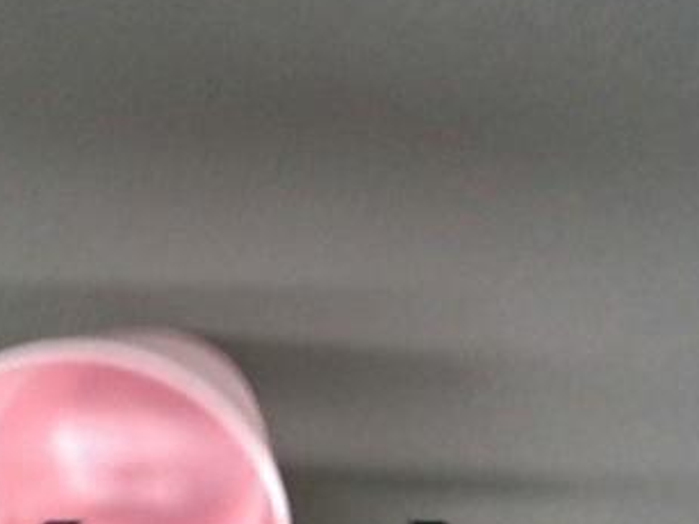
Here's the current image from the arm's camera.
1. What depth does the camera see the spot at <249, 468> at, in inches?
8.7 inches.
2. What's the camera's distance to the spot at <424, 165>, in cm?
23.2 centimeters.
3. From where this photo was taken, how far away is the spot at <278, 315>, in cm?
23.2 centimeters.
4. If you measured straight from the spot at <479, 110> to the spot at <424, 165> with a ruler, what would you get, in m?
0.020 meters.
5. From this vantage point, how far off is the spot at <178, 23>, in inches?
8.9 inches.
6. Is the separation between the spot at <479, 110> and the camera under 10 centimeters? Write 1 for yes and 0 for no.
0
